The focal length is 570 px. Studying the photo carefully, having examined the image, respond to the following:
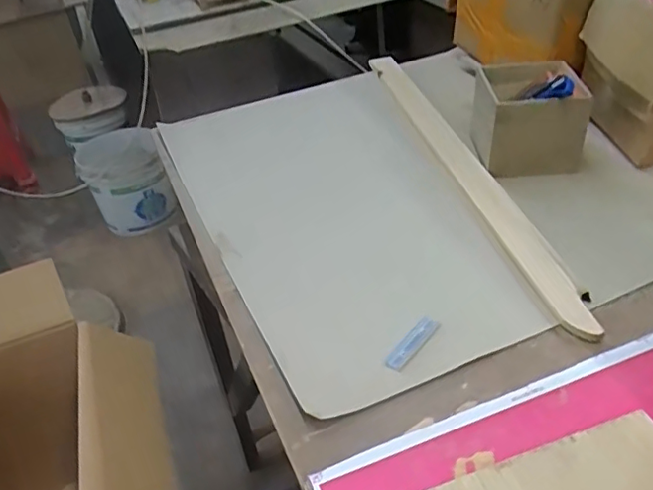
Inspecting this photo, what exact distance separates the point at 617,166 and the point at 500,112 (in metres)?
0.20

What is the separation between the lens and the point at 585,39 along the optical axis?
0.83 meters

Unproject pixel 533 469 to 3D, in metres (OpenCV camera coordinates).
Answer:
(0.155, 0.168, 0.425)

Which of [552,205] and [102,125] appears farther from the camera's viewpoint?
[102,125]

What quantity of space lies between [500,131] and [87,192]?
1.46 m

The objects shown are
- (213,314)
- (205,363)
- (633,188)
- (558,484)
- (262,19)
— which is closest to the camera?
(558,484)

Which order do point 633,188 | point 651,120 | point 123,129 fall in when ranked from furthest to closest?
1. point 123,129
2. point 633,188
3. point 651,120

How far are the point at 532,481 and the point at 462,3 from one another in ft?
2.83

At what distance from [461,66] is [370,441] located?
2.725ft

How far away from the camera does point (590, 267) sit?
85.3cm

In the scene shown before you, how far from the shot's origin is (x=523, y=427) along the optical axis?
1.585ft

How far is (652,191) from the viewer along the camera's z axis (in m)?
0.79

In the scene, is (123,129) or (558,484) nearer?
(558,484)

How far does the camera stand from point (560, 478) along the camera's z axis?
41.7 centimetres

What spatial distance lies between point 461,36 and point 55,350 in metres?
0.88

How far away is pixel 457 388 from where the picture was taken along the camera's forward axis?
21.31 inches

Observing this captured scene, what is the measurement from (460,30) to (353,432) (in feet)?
2.73

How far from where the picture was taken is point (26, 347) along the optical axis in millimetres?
804

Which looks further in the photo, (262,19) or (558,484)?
(262,19)

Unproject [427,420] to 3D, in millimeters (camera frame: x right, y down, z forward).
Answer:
(90, 157, 508)

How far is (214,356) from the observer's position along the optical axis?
1002mm

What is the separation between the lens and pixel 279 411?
1.751ft

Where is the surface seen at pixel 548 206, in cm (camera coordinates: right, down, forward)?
(32.4, -5.6, 83.0)
